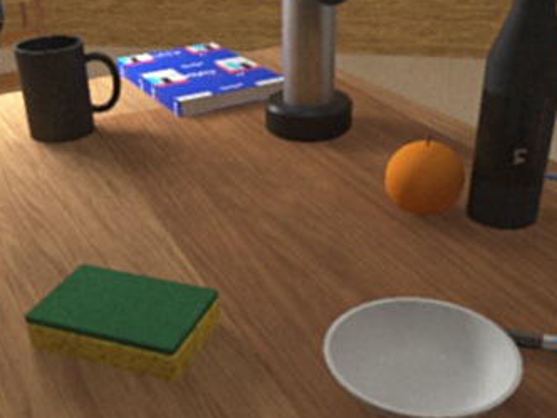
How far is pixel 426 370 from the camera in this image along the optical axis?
467 mm

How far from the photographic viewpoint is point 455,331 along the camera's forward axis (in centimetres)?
48.2

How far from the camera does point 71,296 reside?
0.504m

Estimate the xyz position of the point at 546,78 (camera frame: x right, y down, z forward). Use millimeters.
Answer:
(203, -98, 581)

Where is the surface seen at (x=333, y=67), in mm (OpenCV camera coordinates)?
(59, -152, 821)

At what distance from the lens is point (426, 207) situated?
63.8 cm

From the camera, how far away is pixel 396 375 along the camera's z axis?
462 mm

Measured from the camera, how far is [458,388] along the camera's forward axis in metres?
0.451

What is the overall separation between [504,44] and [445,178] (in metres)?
0.114

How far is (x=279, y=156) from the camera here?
0.790 metres

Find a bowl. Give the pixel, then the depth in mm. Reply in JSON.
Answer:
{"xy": [421, 360], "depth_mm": 476}

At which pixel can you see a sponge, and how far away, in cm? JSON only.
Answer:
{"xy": [124, 321], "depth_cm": 47.7}

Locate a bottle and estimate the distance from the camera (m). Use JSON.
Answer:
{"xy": [520, 93], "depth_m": 0.587}

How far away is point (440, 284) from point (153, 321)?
0.731 ft

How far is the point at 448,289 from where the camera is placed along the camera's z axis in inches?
21.94
